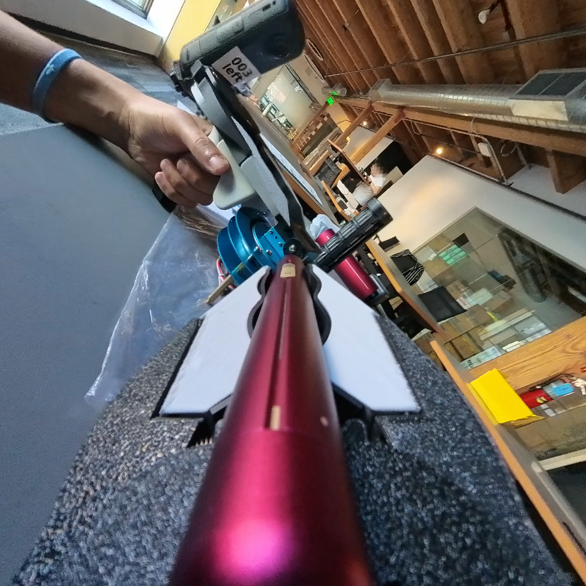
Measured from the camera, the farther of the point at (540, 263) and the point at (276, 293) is the point at (540, 263).
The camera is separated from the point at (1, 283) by thirteen centimetres.
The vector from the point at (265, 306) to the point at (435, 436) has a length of six centimetres.
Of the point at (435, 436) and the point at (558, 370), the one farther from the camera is the point at (558, 370).
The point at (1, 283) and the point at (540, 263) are five hundred thirty-two centimetres apart.
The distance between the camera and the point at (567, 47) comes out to two hundred sixty-nine centimetres.
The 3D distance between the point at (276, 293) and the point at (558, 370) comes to two hundred sixty-nine centimetres.
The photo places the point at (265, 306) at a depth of nine centimetres.
